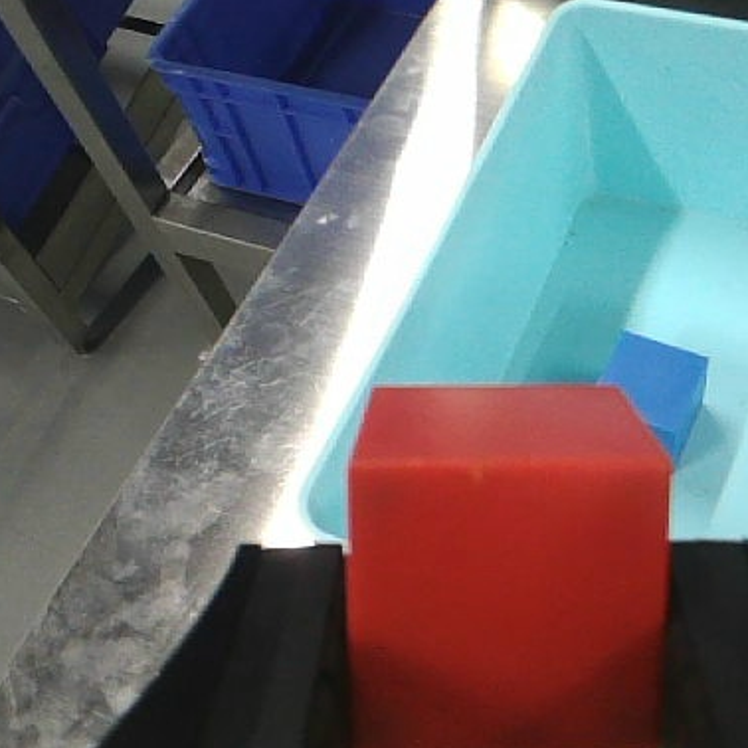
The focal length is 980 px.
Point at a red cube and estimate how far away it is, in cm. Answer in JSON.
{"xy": [509, 576], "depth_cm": 10.2}
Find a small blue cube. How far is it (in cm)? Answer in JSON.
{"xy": [657, 386], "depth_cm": 35.3}
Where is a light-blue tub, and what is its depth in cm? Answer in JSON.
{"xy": [462, 238], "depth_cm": 33.5}
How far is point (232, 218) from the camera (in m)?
0.965
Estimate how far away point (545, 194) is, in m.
0.404
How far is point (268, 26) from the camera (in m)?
0.992
